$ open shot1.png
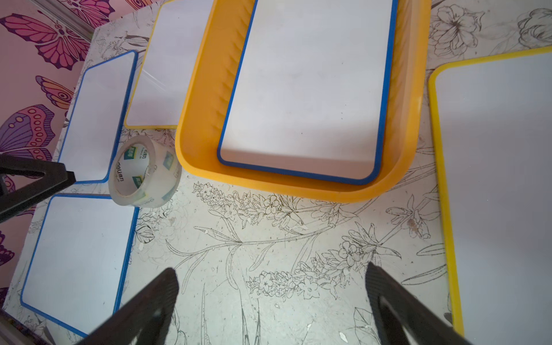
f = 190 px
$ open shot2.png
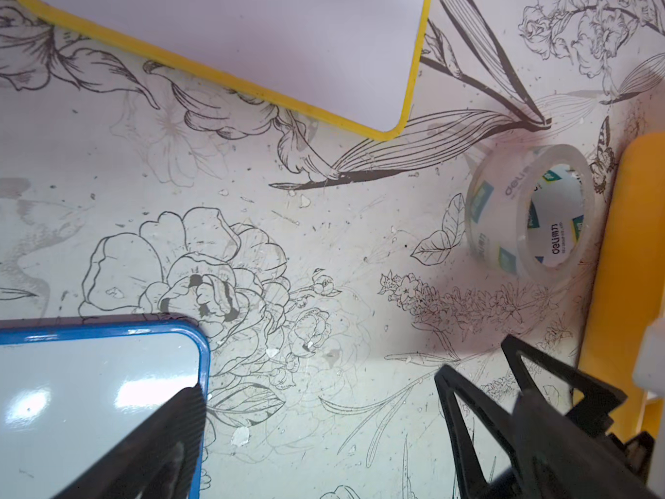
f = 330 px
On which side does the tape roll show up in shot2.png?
right
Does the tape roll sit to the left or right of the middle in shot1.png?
left
